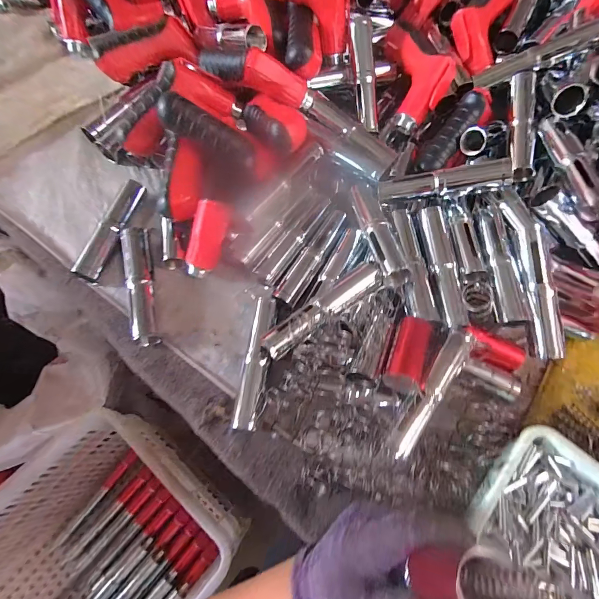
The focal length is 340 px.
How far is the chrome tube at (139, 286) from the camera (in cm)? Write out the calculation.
Opposite edges: (133, 226), (146, 346)
True size ≈ 12.6 cm
Apparent size = √((146 − 133)² + (346 − 226)²) = 121 px
Distance = focal length × true size ÷ apparent size = 340 × 12.6 ÷ 121 = 35.4 cm
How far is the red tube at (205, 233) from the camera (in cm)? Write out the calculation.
Opposite edges: (216, 201), (198, 276)
True size ≈ 7.9 cm
Apparent size = √((216 − 198)² + (276 − 201)²) = 77 px
Distance = focal length × true size ÷ apparent size = 340 × 7.9 ÷ 77 = 34.9 cm
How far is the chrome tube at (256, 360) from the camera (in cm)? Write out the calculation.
Opposite edges: (271, 293), (241, 430)
True size ≈ 13.7 cm
Apparent size = √((271 − 241)² + (430 − 293)²) = 140 px
Distance = focal length × true size ÷ apparent size = 340 × 13.7 ÷ 140 = 33.3 cm
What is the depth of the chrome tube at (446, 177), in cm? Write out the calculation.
Opposite edges: (377, 193), (512, 169)
True size ≈ 13.9 cm
Apparent size = √((512 − 377)² + (193 − 169)²) = 137 px
Distance = focal length × true size ÷ apparent size = 340 × 13.9 ÷ 137 = 34.5 cm
